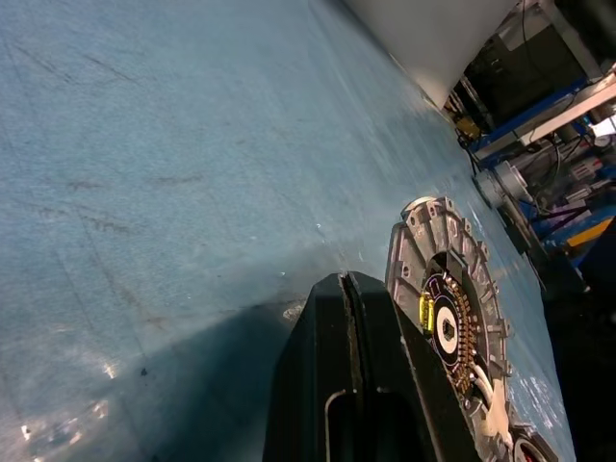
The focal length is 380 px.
Depth-wise, point 421,274 or point 88,268: which comes first?
point 88,268
Guess how far point 176,147 is from the lens. In inches, please. Roughly is fine.
about 5in
How far away does point 423,301 sit from the point where this was shot (inches)? Roughly is fine.
about 5in
From where this photo was taken, how far away is point 301,81 (inches)? Roughly is fine.
about 10in
Point 97,395 — depth (inches)? Roughly is fine.
about 3in
What's the straight distance from point 176,147 over to point 421,274 (inches)? Roughly is fine.
about 4in
